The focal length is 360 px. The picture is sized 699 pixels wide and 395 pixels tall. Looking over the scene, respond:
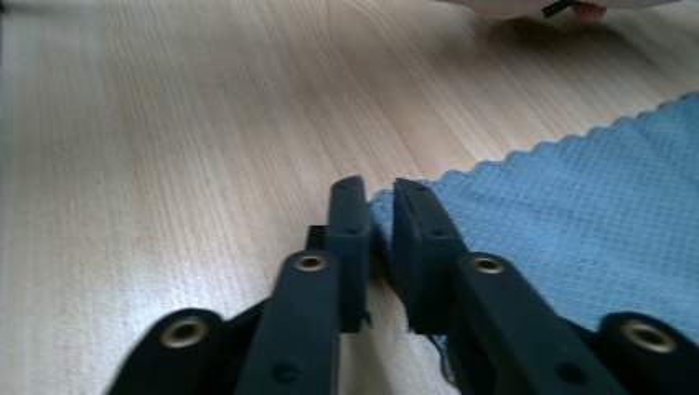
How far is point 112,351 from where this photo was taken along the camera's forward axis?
0.091 m

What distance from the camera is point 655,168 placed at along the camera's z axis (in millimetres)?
135

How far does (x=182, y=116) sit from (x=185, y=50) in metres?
0.037

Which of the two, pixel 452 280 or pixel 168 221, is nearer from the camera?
pixel 452 280

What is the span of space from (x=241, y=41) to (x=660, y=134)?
178mm

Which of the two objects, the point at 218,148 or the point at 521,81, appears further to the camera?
the point at 521,81

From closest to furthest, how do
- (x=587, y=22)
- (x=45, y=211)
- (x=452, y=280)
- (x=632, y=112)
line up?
1. (x=452, y=280)
2. (x=45, y=211)
3. (x=632, y=112)
4. (x=587, y=22)

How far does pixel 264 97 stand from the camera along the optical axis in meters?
0.139

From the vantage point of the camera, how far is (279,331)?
54 mm

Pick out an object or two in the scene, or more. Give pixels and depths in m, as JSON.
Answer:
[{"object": "cloth", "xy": [577, 206], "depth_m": 0.124}]

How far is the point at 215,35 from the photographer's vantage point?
0.509 ft

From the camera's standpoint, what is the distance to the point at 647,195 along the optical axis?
128 mm

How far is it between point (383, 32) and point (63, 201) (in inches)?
5.55

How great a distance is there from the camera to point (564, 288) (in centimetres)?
10.8

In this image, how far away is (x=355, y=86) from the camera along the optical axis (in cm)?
14.5

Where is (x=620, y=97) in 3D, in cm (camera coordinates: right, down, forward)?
(11.8, -4.3, 15.4)

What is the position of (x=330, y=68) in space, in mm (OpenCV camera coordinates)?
(-8, -54, 150)

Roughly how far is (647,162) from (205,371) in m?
0.164
